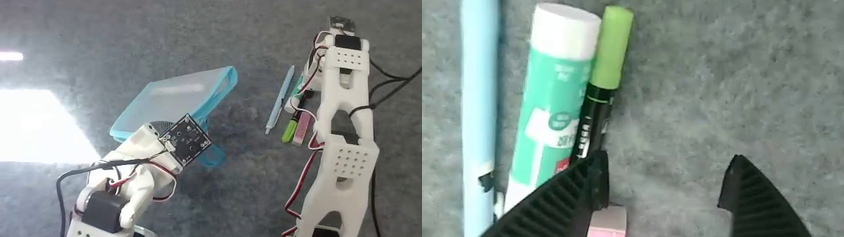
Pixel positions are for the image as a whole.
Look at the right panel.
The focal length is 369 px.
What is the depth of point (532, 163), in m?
0.12
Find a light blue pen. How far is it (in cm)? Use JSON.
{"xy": [478, 89], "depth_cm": 11.9}
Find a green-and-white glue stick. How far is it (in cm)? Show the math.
Pixel: (550, 97)
Edges: (521, 105), (579, 114)
Size in pixels = √((579 - 521)² + (114 - 105)²) = 59 px
True size ≈ 1.8 cm
Distance from the camera = focal length · true size / size in pixels = 369 · 1.8 / 59 = 11.3 cm
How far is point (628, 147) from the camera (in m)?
0.14
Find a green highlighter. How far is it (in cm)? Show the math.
Pixel: (605, 71)
Edges: (586, 156), (621, 6)
Size in pixels = √((621 - 586)² + (156 - 6)²) = 154 px
True size ≈ 5.3 cm
Distance from the camera = focal length · true size / size in pixels = 369 · 5.3 / 154 = 12.7 cm
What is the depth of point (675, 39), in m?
0.12
